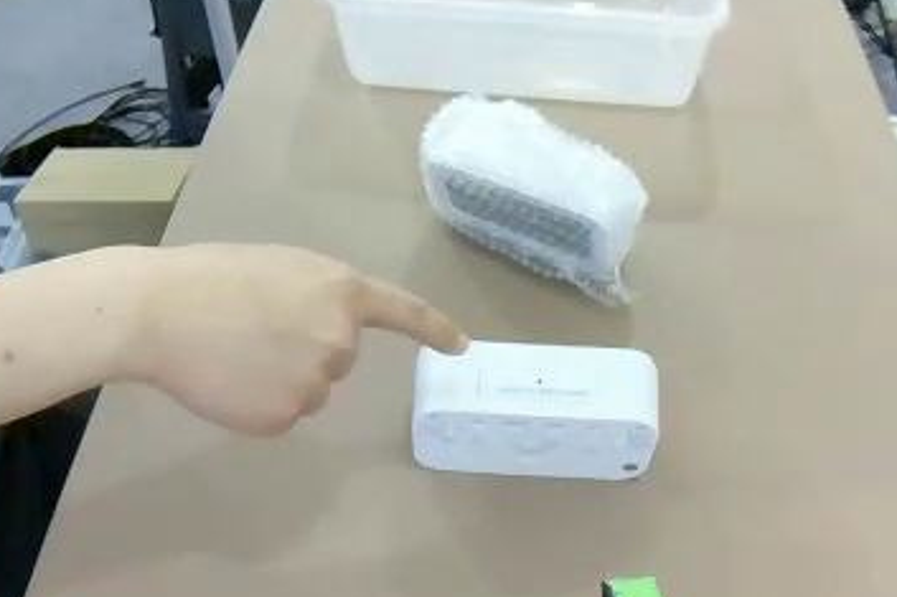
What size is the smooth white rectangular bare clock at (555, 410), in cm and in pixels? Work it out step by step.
Physical size: about 13.1 cm
Endpoints: (412, 403), (656, 416)
Apparent size = sqrt((656 - 412)^2 + (416 - 403)^2) = 244 px
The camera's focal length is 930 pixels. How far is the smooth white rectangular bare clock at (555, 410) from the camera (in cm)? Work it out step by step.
Depth = focal length * physical size / apparent size = 930 * 13.1 / 244 = 49.9 cm
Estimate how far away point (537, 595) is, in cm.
49.0
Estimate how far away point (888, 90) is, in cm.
204.2
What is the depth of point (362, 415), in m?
0.571
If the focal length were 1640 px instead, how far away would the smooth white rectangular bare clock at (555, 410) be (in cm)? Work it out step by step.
Depth = focal length * physical size / apparent size = 1640 * 13.1 / 244 = 88.0 cm
